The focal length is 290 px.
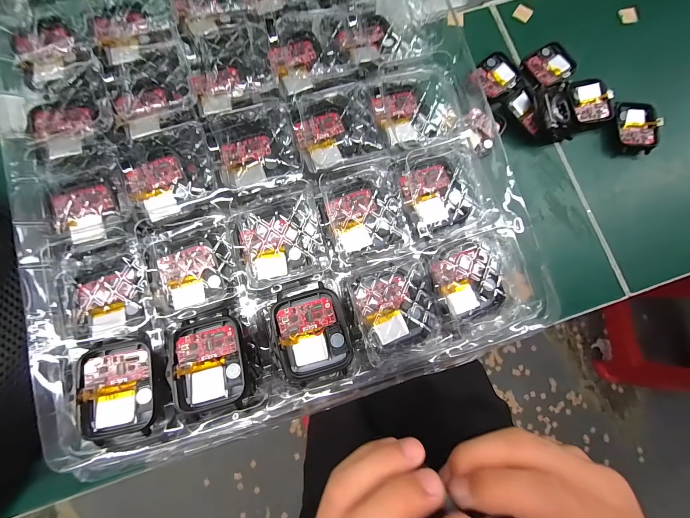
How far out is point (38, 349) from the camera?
14.6 cm

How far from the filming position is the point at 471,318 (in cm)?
16.3

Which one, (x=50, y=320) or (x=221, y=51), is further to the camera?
(x=221, y=51)

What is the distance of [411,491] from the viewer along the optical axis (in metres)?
0.13

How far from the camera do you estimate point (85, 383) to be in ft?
0.48

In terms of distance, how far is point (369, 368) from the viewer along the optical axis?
159 millimetres

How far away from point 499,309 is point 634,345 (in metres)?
1.04

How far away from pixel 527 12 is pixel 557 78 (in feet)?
0.27

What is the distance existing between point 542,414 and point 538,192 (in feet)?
3.20

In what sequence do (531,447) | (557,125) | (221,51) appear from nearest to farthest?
(531,447)
(221,51)
(557,125)

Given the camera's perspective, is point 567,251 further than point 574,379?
No

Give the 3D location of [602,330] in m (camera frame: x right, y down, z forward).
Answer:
(0.862, 0.238, 0.983)

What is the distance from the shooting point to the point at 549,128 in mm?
250

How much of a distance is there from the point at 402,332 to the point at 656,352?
4.491 feet

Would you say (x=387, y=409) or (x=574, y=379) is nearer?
(x=387, y=409)

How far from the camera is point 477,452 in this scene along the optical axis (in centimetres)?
15.3

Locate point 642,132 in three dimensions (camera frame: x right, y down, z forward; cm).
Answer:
(26.4, -11.2, 26.0)

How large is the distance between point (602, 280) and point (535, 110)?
0.512 feet

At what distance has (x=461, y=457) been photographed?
0.15m

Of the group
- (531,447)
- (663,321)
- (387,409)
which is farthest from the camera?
(663,321)

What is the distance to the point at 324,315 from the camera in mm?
157

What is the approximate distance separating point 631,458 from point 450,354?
4.353 ft

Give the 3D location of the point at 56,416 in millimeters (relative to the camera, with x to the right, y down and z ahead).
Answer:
(-141, 77, 144)
